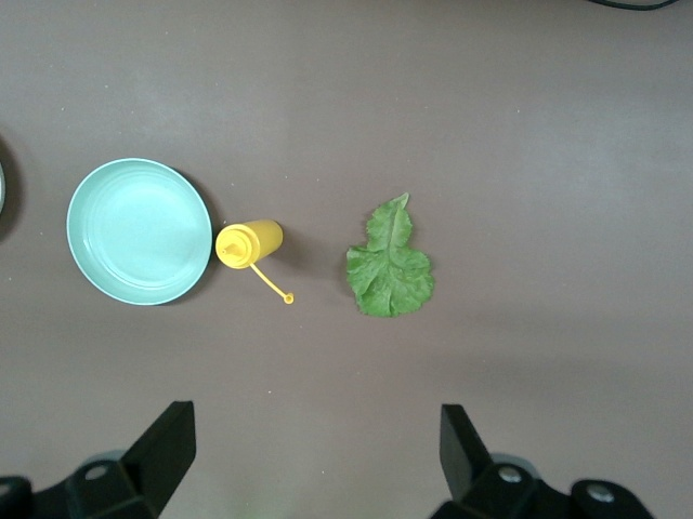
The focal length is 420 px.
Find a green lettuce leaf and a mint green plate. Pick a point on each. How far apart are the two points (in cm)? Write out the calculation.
Green lettuce leaf: pixel (389, 266), depth ~ 57.1 cm
Mint green plate: pixel (140, 231), depth ~ 57.8 cm
Offset in the image plane ~ 34.7 cm
Depth offset = 57.8 - 57.1 = 0.7 cm
Total distance = sqrt(offset in the image plane**2 + depth offset**2) = sqrt(34.7**2 + 0.7**2) = 34.7 cm
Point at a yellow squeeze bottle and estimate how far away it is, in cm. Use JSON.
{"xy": [250, 240], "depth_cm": 43.5}
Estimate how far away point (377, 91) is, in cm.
54.5
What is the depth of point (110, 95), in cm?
55.7
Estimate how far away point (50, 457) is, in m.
0.647
